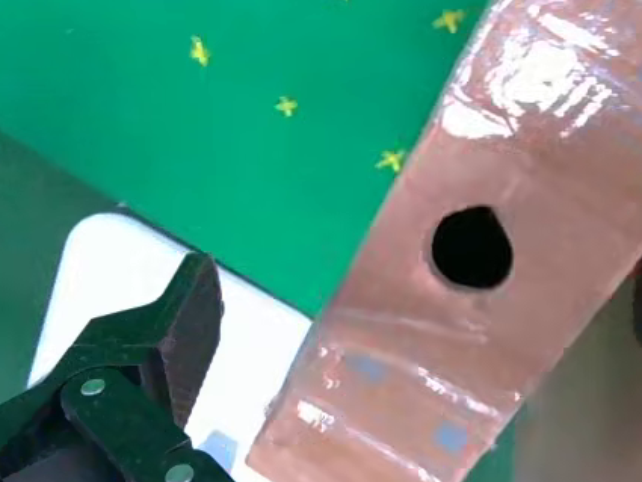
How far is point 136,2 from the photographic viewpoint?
0.404 metres

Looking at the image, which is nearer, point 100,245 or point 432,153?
point 432,153

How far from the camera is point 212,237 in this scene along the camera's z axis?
0.459 meters

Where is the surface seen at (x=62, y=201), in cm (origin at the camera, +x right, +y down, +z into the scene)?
(-18.4, -2.8, 49.3)

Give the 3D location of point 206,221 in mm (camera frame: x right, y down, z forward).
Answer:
(-76, -13, 455)

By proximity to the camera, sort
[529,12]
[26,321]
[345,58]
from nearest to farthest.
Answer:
1. [529,12]
2. [345,58]
3. [26,321]

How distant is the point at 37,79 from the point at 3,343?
0.811 ft

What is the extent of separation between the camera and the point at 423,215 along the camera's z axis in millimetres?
154

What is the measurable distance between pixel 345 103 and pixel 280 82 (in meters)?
0.041

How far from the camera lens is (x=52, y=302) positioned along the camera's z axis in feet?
1.764

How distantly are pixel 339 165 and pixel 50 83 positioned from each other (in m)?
0.201

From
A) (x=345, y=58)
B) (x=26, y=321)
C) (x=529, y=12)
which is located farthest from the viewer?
(x=26, y=321)

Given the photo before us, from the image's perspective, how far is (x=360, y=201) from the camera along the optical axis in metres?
0.411

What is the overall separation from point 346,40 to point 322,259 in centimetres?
14.2

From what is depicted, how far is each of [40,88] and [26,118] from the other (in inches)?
1.07

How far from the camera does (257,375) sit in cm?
49.8

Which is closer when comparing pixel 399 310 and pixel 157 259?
pixel 399 310

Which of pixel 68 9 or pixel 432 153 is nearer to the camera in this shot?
pixel 432 153

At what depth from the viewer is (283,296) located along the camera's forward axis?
18.16 inches

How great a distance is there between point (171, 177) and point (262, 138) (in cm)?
7.5

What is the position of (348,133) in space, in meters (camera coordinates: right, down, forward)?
(0.017, -0.064, 0.394)

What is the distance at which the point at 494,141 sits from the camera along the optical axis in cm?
14.4

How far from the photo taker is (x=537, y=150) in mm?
141
